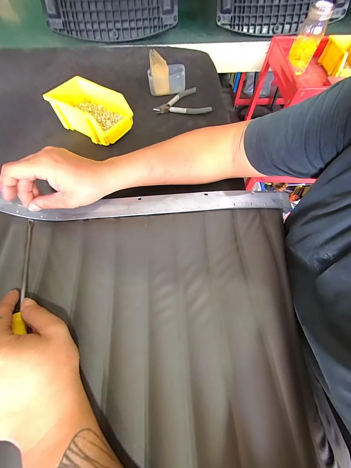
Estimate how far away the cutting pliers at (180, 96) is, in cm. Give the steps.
Edge pixels: (152, 108), (212, 108)
True size parallel to the image plane ≈ 15.8 cm
Size in the image = 212 - 152 = 60 px
Focal length ≈ 180 px
Depth = focal length * true size / size in the image = 180 * 15.8 / 60 = 47.4 cm
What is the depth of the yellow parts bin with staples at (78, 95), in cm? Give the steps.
Edge pixels: (49, 90), (129, 130)
True size parallel to the image plane ≈ 20.4 cm
Size in the image = sqrt((129 - 49)^2 + (130 - 90)^2) = 89 px
Depth = focal length * true size / size in the image = 180 * 20.4 / 89 = 41.3 cm
